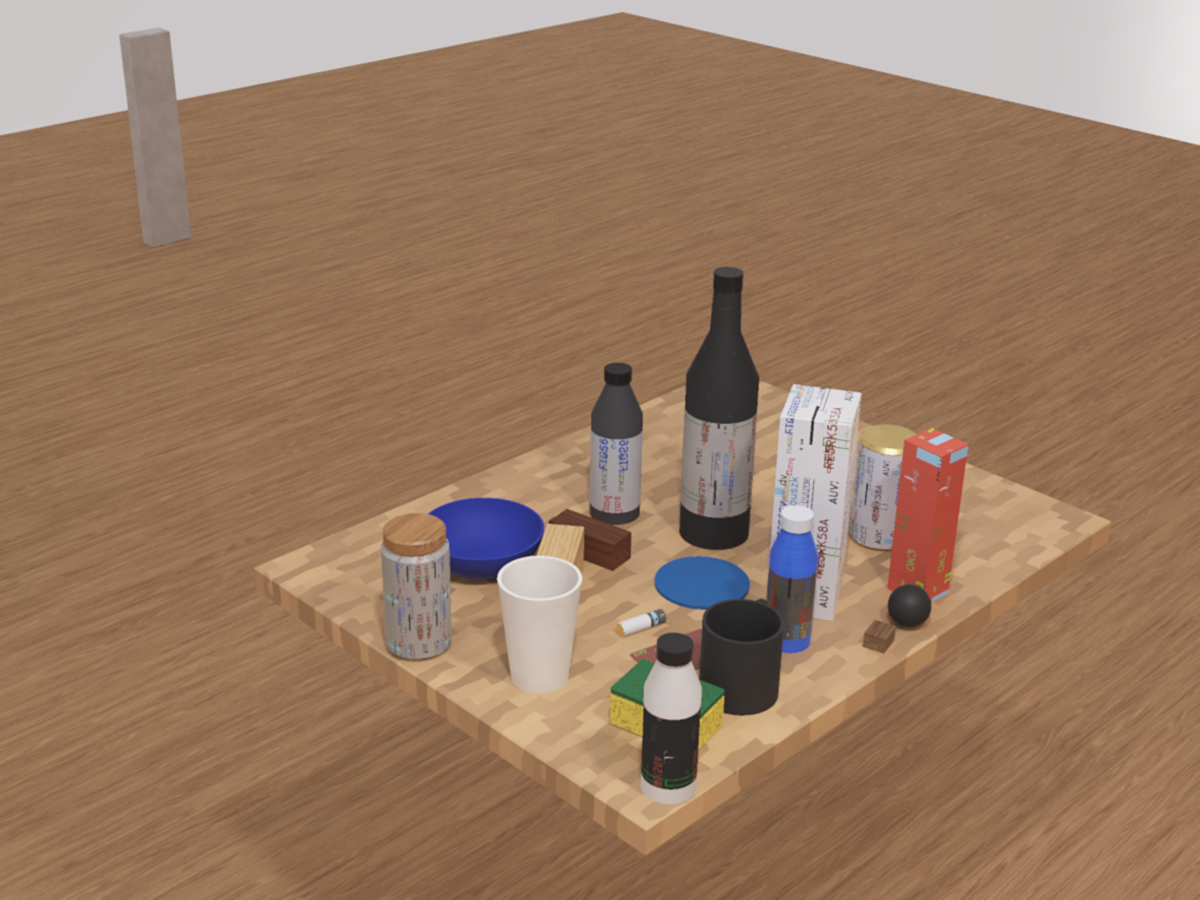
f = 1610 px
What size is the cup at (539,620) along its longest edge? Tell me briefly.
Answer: Maybe 0.13 m.
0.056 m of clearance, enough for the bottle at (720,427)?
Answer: No.
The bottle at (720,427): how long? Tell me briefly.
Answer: Maybe 0.31 m.
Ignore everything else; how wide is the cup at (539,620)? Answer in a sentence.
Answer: It measures about 0.06 m.
